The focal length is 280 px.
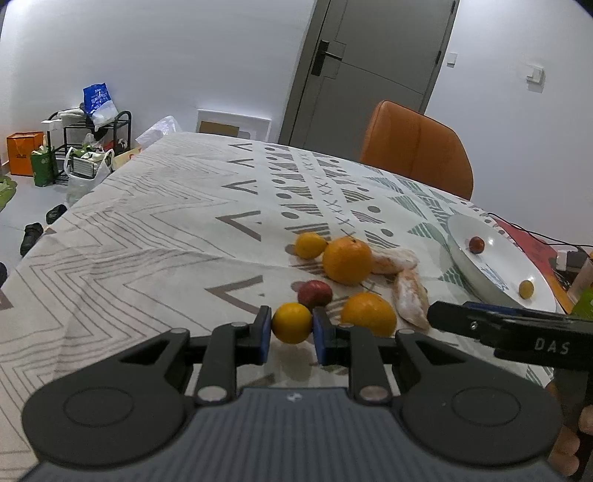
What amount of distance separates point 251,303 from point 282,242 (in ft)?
0.266

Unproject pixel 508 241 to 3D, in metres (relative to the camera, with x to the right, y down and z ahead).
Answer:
(0.350, -0.009, 0.350)

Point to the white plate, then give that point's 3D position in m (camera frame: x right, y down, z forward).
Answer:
(497, 266), at (0.310, 0.029, 0.337)

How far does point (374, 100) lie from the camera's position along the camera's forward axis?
1.517 meters

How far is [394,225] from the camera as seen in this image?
0.342 metres

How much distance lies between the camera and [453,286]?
0.879 feet

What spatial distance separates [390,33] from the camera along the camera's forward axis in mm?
1240

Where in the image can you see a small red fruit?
(476,245)

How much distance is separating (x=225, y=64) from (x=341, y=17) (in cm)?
75.3

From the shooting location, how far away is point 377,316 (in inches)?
6.68

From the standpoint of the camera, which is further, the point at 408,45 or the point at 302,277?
the point at 408,45

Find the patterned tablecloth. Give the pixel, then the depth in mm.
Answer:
(156, 237), 214 mm

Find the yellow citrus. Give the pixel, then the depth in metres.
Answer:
[291,323], 0.136 metres

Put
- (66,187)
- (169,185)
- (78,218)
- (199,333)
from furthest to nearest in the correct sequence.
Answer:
(66,187) → (169,185) → (78,218) → (199,333)

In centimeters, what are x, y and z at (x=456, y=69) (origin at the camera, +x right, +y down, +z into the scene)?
(98.9, -109.0, 120.2)

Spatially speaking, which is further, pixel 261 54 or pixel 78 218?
pixel 261 54

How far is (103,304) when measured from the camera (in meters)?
0.149

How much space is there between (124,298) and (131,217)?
3.88 inches

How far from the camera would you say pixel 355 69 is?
1392 mm

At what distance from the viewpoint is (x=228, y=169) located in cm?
35.8

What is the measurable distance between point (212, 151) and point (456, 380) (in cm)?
43.2
